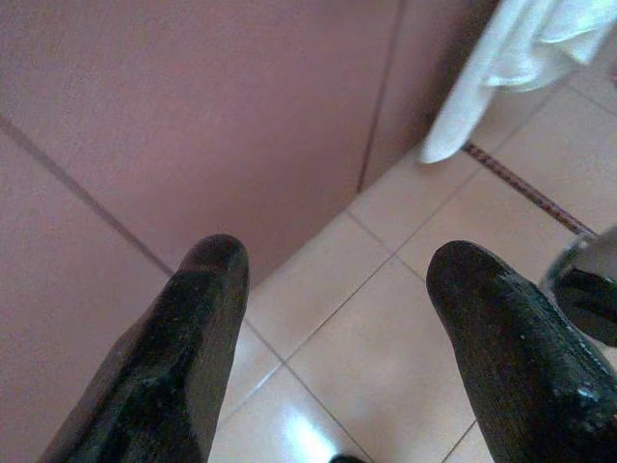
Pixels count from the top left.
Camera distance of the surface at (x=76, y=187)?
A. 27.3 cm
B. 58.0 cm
A
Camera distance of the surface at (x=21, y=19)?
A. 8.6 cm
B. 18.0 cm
B
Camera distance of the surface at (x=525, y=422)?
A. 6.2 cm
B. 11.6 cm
A
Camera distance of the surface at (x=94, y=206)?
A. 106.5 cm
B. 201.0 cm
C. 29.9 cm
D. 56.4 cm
C
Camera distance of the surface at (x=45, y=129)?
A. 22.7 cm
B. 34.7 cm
A
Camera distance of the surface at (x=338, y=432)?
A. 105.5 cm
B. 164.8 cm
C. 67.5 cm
C
